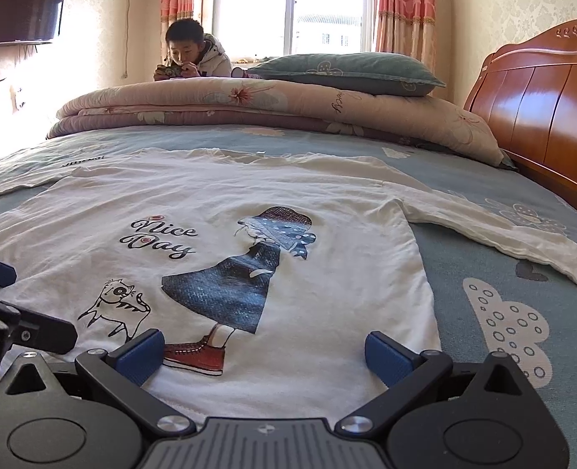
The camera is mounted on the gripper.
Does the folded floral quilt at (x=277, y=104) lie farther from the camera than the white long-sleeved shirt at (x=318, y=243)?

Yes

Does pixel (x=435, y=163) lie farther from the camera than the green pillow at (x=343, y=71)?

No

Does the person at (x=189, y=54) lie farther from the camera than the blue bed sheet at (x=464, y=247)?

Yes

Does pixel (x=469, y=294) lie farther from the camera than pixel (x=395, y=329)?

Yes

